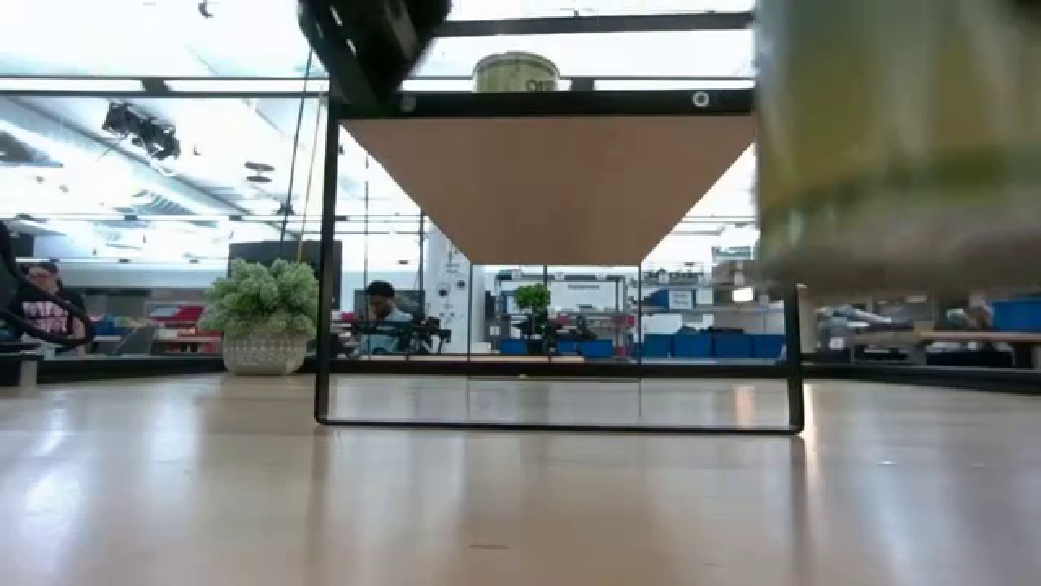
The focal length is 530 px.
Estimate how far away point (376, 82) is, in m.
0.17
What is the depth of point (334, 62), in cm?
16.6
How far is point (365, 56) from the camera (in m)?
0.16
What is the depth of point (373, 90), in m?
0.17
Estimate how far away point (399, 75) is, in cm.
19.2
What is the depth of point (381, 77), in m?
0.17
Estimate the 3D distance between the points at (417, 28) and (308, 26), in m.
0.04
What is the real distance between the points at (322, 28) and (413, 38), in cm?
4.4
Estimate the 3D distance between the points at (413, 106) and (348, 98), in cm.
2.2
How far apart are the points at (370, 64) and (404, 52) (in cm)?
3.1
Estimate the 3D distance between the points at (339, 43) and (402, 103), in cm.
3.1
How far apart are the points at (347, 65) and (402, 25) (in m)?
0.04
